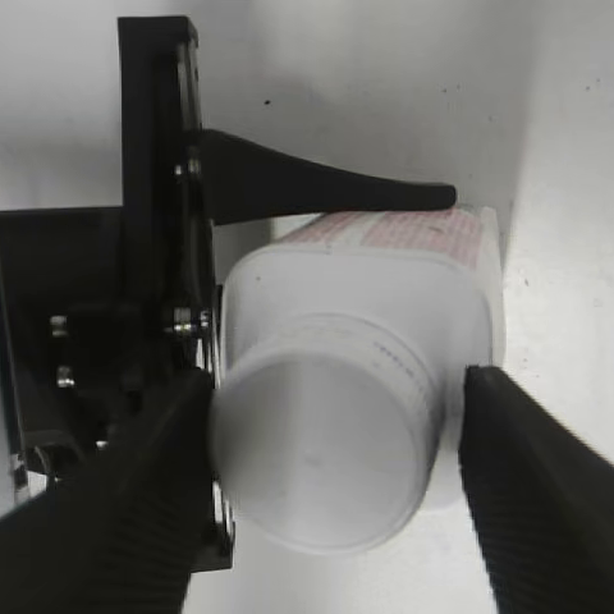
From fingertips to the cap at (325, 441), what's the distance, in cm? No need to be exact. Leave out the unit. 3
